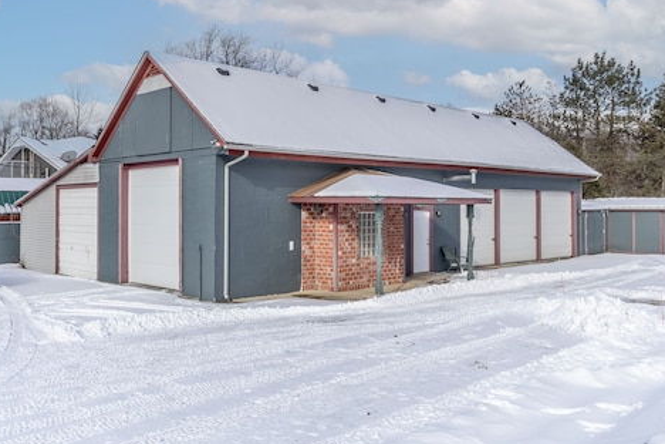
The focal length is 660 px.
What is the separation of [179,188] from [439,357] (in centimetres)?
810

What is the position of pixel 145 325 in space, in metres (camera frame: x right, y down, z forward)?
(-3.02, 1.66, 10.71)

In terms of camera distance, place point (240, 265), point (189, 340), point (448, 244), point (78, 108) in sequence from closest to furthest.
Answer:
point (189, 340) < point (240, 265) < point (448, 244) < point (78, 108)

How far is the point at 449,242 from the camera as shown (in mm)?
19364

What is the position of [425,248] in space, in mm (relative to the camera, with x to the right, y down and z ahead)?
(2595, 728, 18498)

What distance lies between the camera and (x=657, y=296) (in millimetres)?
13797

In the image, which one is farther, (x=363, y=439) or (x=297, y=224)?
(x=297, y=224)

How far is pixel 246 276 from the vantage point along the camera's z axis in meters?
13.9

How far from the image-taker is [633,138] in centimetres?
3876

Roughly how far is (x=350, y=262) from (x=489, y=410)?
29.6 ft

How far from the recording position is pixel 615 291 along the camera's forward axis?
1486cm

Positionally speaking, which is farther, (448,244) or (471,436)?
(448,244)

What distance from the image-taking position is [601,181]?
3695 centimetres

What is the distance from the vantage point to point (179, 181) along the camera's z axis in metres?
14.4

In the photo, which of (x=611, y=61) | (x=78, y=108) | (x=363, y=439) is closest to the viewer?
(x=363, y=439)

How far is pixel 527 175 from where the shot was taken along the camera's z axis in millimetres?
22592

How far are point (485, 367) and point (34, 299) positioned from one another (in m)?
10.0

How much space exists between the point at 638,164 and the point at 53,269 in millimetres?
31221

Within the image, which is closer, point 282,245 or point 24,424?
point 24,424

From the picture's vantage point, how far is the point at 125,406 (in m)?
6.44

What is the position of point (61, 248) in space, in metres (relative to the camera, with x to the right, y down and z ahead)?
(-7.81, 0.76, 18.97)

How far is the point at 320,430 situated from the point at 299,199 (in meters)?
9.23

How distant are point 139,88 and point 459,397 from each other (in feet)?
39.7
